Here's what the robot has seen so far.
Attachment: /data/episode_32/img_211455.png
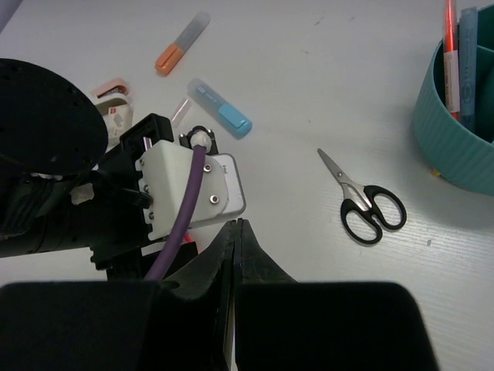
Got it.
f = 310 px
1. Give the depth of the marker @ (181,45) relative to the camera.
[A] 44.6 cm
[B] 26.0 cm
[A]
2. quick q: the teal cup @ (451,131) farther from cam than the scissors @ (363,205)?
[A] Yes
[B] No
[B]
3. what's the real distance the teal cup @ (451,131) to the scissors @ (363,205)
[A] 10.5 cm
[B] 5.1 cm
[A]
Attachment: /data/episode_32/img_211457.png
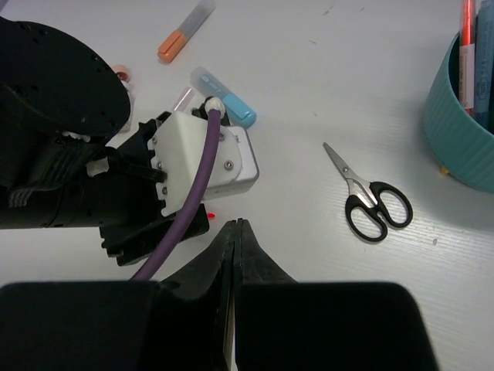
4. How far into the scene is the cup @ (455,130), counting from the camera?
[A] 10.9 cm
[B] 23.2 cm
[B]
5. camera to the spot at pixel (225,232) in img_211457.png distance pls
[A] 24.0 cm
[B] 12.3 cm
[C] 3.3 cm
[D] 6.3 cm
[B]
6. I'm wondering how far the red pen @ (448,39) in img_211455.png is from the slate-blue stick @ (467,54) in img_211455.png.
1.9 cm
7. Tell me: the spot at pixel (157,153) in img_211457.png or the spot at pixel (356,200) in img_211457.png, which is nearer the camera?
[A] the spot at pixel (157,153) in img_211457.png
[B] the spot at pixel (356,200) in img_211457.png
[A]
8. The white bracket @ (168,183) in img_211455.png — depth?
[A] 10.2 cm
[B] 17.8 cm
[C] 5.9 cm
[B]
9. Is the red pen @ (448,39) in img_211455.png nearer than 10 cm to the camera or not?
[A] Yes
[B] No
[B]
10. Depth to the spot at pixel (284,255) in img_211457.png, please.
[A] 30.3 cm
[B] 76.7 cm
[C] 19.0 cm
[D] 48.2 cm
[A]
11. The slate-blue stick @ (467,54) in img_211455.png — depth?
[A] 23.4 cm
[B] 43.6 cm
[A]
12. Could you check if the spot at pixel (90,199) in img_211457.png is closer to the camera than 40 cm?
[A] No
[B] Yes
[B]
